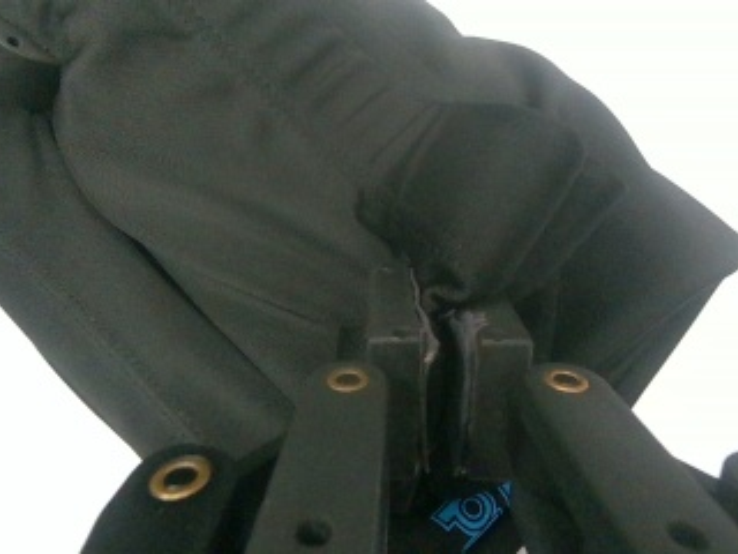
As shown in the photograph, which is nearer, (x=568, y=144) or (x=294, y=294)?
(x=568, y=144)

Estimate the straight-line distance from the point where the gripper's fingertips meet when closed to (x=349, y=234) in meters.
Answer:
0.025

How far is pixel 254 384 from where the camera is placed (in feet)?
0.363

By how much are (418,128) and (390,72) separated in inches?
0.91

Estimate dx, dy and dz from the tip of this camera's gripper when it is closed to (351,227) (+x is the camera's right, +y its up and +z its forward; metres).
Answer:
(-0.015, 0.019, 0.011)

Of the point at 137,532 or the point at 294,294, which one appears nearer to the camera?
the point at 137,532

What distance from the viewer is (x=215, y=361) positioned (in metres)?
0.114

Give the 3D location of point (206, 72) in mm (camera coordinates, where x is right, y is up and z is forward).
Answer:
(-47, 59, 146)

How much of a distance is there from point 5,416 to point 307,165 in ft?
0.341

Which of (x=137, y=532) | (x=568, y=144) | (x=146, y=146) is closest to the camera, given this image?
(x=137, y=532)

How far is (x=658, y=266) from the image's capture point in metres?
0.104

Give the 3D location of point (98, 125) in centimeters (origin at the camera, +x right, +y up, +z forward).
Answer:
(-8.0, 4.5, 14.8)

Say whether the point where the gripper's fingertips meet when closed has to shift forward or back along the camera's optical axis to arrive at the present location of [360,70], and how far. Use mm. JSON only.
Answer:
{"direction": "forward", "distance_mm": 25}

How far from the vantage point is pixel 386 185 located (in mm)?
119

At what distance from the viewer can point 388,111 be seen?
132 mm

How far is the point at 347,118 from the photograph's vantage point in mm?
135

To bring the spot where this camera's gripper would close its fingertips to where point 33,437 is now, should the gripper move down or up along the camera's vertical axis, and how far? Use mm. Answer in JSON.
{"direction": "down", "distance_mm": 35}

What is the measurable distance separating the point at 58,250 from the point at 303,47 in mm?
87

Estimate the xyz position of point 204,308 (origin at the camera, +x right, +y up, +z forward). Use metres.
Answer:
(-0.040, -0.007, 0.121)

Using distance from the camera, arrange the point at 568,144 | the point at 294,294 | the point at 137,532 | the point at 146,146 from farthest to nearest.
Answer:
the point at 146,146, the point at 294,294, the point at 568,144, the point at 137,532

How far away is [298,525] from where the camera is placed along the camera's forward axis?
4.9 cm

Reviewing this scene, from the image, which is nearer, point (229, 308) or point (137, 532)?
point (137, 532)

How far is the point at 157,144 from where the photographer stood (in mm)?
141

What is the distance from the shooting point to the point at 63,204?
145mm

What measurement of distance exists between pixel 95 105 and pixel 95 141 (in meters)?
0.012

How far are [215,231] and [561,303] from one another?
8.5 cm

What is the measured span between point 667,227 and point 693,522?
2.99 inches
